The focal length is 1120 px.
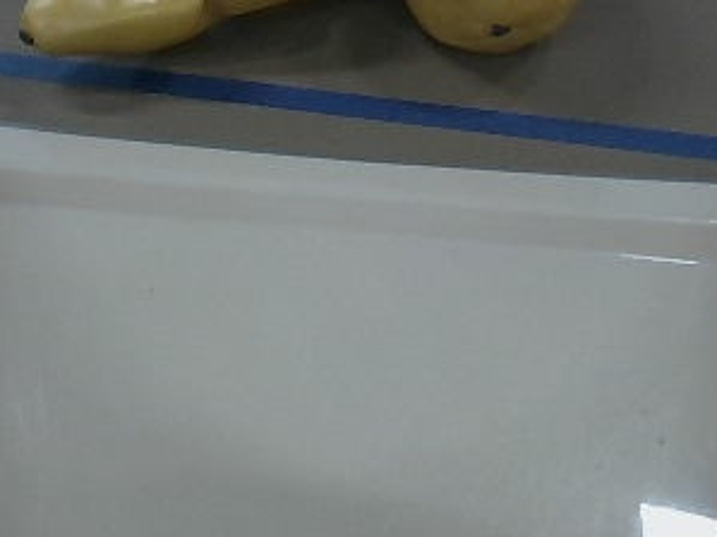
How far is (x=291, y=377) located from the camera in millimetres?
253

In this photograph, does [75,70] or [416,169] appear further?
[75,70]

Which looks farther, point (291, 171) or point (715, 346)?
point (291, 171)

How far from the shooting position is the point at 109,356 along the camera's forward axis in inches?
10.01

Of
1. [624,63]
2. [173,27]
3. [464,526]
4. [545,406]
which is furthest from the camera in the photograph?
[624,63]

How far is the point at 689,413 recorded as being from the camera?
9.96 inches

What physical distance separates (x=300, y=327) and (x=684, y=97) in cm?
14.3

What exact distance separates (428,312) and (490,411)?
1.20 inches

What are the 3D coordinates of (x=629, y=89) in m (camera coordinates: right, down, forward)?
(0.080, -0.053, 0.329)

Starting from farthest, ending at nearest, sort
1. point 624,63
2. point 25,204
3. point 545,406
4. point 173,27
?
point 624,63 → point 173,27 → point 25,204 → point 545,406

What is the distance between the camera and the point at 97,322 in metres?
0.260

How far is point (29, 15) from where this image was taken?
0.991ft

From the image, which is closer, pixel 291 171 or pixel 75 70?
pixel 291 171

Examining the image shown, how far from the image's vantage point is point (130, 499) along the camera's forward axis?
0.758 feet

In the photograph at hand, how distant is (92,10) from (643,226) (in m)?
0.158

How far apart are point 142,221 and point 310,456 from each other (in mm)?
79

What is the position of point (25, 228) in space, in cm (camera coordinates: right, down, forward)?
(-8.3, -1.0, 27.7)

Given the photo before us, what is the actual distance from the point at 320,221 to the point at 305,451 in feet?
0.218

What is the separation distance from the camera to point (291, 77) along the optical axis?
323mm

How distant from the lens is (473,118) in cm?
31.6

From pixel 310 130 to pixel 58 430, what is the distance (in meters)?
0.112

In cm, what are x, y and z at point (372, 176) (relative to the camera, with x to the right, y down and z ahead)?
(0.4, -2.4, 29.3)

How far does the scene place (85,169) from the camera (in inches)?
11.22
